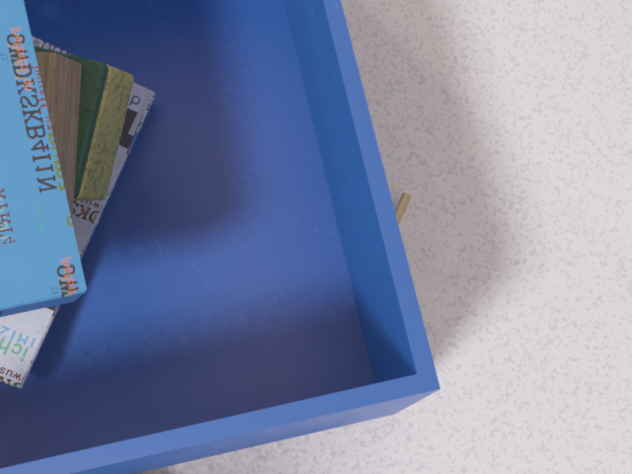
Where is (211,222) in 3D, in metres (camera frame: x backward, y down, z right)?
(-0.459, -0.008, -0.057)

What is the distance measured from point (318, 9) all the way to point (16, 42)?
11.5 cm

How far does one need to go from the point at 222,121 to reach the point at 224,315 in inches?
4.33

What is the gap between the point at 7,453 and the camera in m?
0.428

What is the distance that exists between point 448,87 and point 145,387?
0.236 metres

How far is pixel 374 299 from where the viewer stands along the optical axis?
35.0 cm

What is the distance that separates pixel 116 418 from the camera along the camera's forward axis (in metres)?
0.433

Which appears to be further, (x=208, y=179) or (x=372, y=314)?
(x=208, y=179)

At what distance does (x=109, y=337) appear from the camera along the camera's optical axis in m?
0.443

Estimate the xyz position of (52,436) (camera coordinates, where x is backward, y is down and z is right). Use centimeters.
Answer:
(-43.0, 10.2, -13.4)

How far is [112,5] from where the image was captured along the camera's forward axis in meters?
0.492

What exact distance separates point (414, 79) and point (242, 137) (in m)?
0.104

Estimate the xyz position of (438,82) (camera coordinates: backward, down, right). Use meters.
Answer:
(-0.483, -0.089, 0.070)

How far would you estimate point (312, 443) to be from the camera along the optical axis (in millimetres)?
432

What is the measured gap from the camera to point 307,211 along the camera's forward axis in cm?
46.0

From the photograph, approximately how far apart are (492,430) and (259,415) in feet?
0.662

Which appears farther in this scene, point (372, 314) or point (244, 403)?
point (244, 403)

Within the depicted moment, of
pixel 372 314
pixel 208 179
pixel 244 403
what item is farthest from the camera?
pixel 208 179

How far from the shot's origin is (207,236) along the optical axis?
17.98 inches

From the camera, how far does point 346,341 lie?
442 millimetres

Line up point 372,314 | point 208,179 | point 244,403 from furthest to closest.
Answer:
point 208,179, point 244,403, point 372,314

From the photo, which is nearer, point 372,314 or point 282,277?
point 372,314

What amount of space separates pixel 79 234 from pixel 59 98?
0.105m
